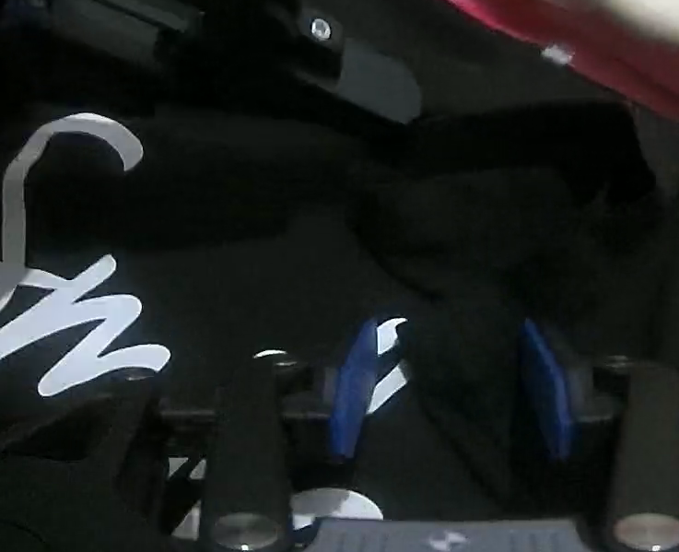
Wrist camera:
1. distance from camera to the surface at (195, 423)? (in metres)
0.090 m.
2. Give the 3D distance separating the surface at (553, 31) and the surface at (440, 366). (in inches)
7.4 in.
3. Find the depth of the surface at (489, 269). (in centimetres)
17.3 cm.
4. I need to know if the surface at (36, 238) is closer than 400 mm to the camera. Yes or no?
Yes.
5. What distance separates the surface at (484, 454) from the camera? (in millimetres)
147 mm.
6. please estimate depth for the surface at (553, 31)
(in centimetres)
27.8 cm.
